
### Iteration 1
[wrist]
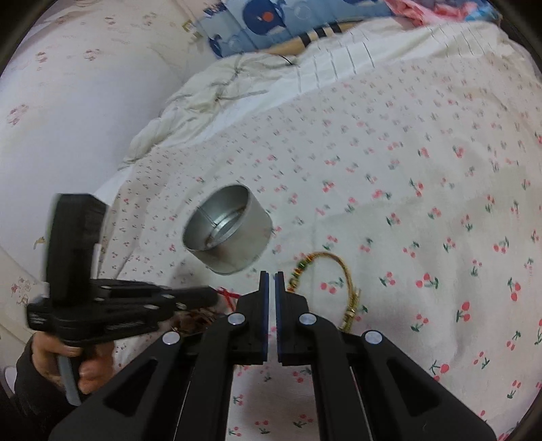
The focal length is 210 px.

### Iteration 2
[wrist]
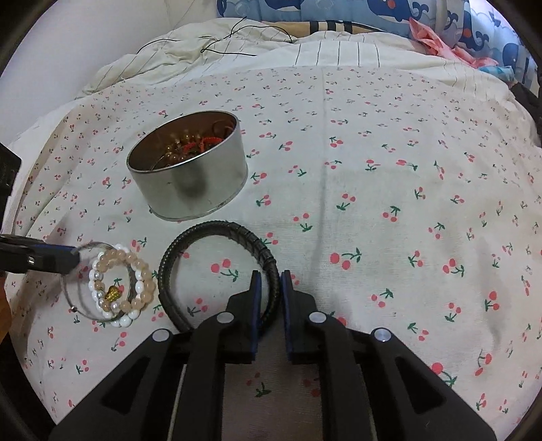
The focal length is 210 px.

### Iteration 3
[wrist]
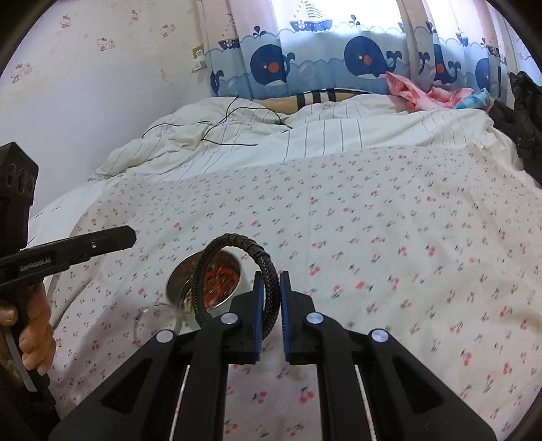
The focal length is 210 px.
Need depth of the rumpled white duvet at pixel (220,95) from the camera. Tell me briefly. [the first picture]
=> Roughly 73.2 centimetres from the viewpoint.
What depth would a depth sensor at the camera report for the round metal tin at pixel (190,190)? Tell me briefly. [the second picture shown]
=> Maybe 13.5 centimetres.
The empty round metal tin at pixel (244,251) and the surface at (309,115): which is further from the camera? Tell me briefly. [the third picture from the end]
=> I think the surface at (309,115).
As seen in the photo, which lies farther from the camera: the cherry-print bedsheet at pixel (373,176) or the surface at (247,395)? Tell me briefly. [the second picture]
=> That would be the cherry-print bedsheet at pixel (373,176).
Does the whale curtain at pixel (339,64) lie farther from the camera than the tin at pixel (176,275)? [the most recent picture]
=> Yes
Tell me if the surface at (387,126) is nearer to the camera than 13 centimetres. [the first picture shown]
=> No
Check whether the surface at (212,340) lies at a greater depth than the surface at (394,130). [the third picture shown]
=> No
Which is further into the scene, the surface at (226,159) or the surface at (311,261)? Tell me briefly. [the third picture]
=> The surface at (226,159) is deeper.
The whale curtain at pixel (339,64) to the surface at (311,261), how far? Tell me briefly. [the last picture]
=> Just about 98.7 centimetres.
